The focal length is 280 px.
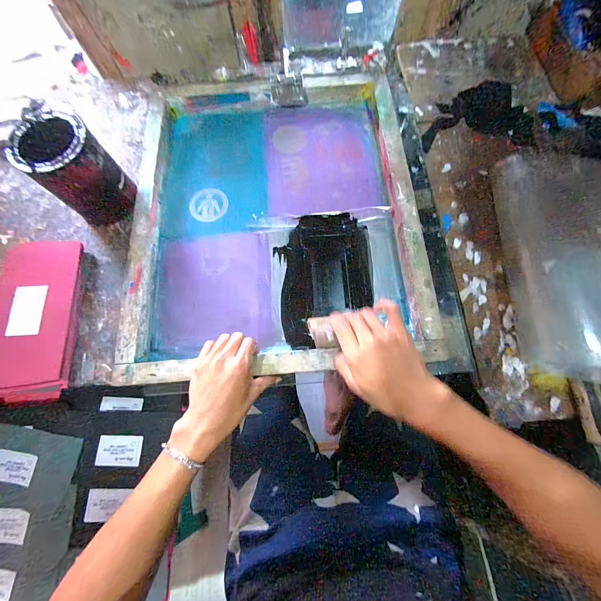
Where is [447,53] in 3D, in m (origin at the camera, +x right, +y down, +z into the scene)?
(0.321, -0.538, 0.615)

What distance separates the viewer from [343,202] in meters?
0.51

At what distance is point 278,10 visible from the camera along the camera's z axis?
651 millimetres

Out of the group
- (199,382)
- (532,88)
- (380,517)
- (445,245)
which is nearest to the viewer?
(199,382)

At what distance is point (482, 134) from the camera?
553 mm

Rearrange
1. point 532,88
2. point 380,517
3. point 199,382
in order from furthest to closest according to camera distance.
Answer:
1. point 532,88
2. point 380,517
3. point 199,382

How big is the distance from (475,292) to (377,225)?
0.20 meters

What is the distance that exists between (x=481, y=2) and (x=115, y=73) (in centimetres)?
81.2

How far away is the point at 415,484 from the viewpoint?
424mm

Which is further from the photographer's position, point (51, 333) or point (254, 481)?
point (51, 333)

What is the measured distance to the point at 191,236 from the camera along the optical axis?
1.608 ft

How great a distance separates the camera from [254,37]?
60.5 centimetres

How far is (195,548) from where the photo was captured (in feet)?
2.96

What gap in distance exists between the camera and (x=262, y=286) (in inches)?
18.20

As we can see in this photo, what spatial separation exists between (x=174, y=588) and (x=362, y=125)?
132.1cm

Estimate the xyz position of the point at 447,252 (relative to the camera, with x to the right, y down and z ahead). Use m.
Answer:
(0.256, -0.084, 0.494)

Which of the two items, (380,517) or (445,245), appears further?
(445,245)

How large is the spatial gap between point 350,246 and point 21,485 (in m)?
0.72

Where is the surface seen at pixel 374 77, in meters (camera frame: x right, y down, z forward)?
(0.140, -0.424, 0.537)

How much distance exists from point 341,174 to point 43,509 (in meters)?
0.80

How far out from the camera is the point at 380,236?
484 mm

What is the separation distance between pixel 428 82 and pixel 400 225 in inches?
14.63
